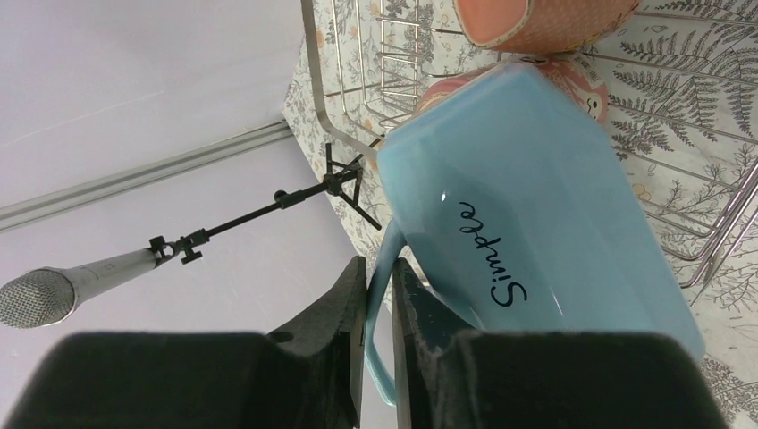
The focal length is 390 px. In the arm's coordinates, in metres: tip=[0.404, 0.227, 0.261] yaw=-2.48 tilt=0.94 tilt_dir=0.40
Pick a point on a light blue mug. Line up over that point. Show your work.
Light blue mug: pixel (519, 222)
Spot straight below the gripper: (673, 108)
Error right in the picture ≈ 0.032 m (measured in the arm's xy plane; from this camera angle, the point appears left of the landing spot)
Error up in the picture ≈ 0.025 m (measured in the arm's xy plane; from this camera angle, the point appears below the landing spot)
Picture right, in the arm's axes = (cos(yaw), sin(yaw)) = (cos(-2.48), sin(-2.48)) = (-0.789, -0.614)
Picture up, in the arm's axes = (-sin(yaw), cos(yaw)) = (0.614, -0.789)
Move = error right × picture right + error up × picture up = 0.032 × (-0.789, -0.614) + 0.025 × (0.614, -0.789) = (-0.010, -0.039) m
Target = tip + move = (0.404, 0.227) + (-0.010, -0.039) = (0.394, 0.188) m
Length of the move = √((-0.010)² + (-0.039)²) = 0.040 m
Lined up before the move (within 0.02 m)? 0.040 ≥ 0.02, so no
